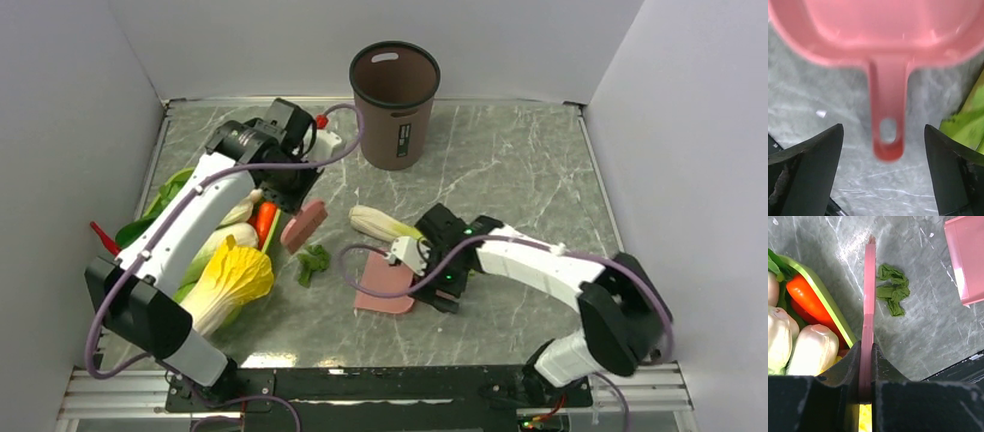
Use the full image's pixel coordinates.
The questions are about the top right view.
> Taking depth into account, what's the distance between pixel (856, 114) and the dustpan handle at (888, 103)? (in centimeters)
About 5.1 centimeters
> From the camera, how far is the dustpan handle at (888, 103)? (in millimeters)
About 141 millimeters
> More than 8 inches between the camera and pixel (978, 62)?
No
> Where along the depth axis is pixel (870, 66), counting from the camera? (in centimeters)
About 12.6 centimeters
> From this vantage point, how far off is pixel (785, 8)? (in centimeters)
About 11.4 centimeters
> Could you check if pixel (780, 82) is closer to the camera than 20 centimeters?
Yes
